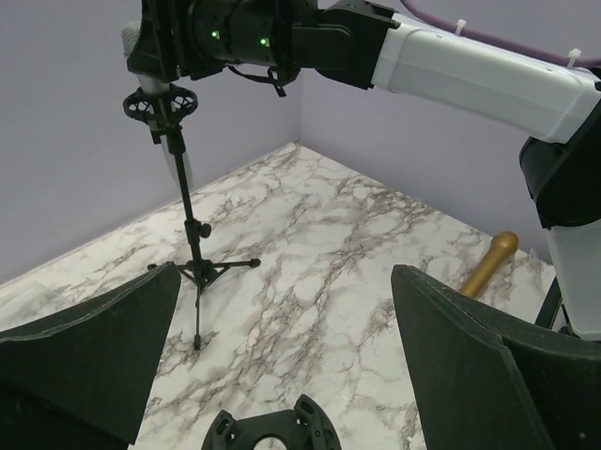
### Should a stitched panorama frame go on the right or left edge to reveal more space on the microphone seen at column 151, row 84's side of the gripper?
1: right
2: left
2

### To line up the gripper with the microphone seen at column 151, row 84, which way, left or right, should the gripper be moved in the camera's view?
1: right
2: left
2

